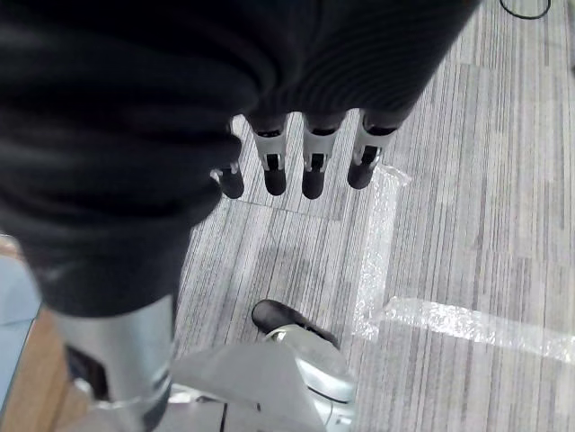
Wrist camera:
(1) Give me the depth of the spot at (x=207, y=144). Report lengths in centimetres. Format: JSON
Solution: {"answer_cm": 6.2}
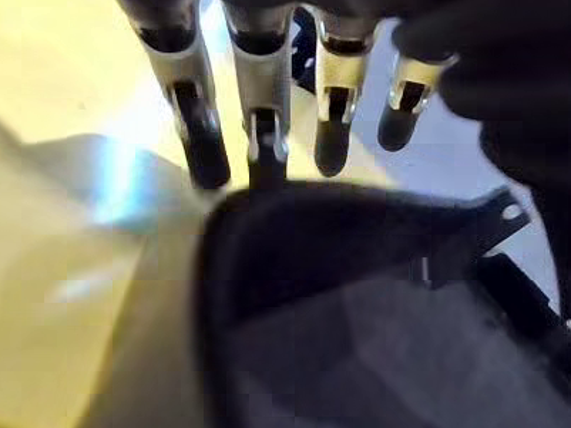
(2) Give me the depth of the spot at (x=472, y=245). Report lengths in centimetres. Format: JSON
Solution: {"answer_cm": 17.1}
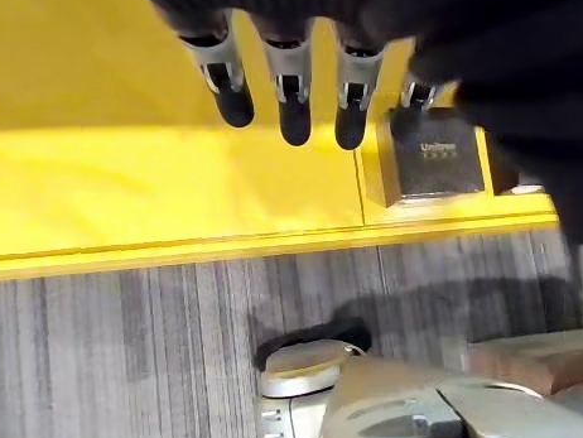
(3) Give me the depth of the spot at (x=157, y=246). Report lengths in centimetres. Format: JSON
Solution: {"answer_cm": 36.0}
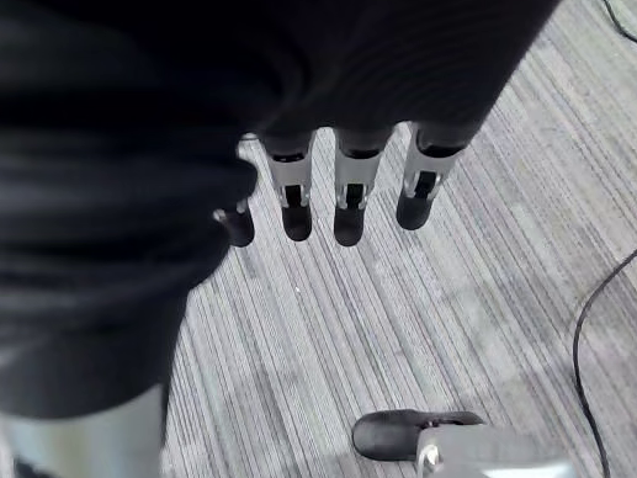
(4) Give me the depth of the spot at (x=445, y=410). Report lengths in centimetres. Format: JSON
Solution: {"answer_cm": 54.5}
